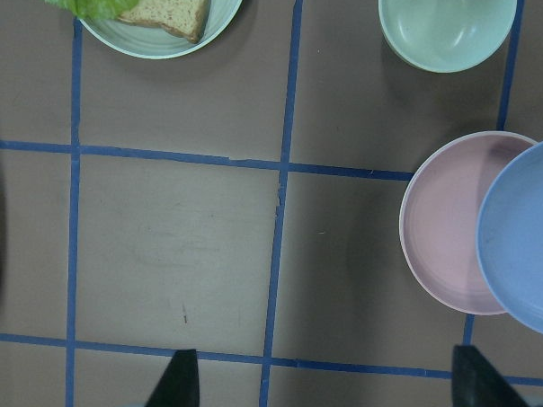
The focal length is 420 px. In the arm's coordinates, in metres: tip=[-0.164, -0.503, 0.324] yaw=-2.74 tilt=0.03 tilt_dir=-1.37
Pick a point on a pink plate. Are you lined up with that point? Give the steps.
Pink plate: pixel (446, 191)
Spot straight below the gripper: (301, 231)
Error right in the picture ≈ 0.168 m
Error up in the picture ≈ 0.044 m
Picture right, in the arm's axes = (cos(yaw), sin(yaw)) = (cos(-2.74), sin(-2.74)) = (-0.920, -0.391)
Picture up, in the arm's axes = (-sin(yaw), cos(yaw)) = (0.391, -0.920)
Move = error right × picture right + error up × picture up = 0.168 × (-0.920, -0.391) + 0.044 × (0.391, -0.920) = (-0.137, -0.106) m
New position = tip + move = (-0.164, -0.503) + (-0.137, -0.106) = (-0.301, -0.609) m
Length of the move = √((-0.137)² + (-0.106)²) = 0.173 m
Lined up (within 0.02 m)? 0.173 ≥ 0.02, so no
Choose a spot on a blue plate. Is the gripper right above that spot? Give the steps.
Blue plate: pixel (526, 219)
Spot straight below the gripper: (301, 231)
Error right in the picture ≈ 0.239 m
Error up in the picture ≈ 0.015 m
Picture right, in the arm's axes = (cos(yaw), sin(yaw)) = (cos(-2.74), sin(-2.74)) = (-0.920, -0.391)
Picture up, in the arm's axes = (-sin(yaw), cos(yaw)) = (0.391, -0.920)
Move = error right × picture right + error up × picture up = 0.239 × (-0.920, -0.391) + 0.015 × (0.391, -0.920) = (-0.214, -0.107) m
New position = tip + move = (-0.164, -0.503) + (-0.214, -0.107) = (-0.378, -0.610) m
Length of the move = √((-0.214)² + (-0.107)²) = 0.239 m
Lined up (within 0.02 m)? 0.239 ≥ 0.02, so no
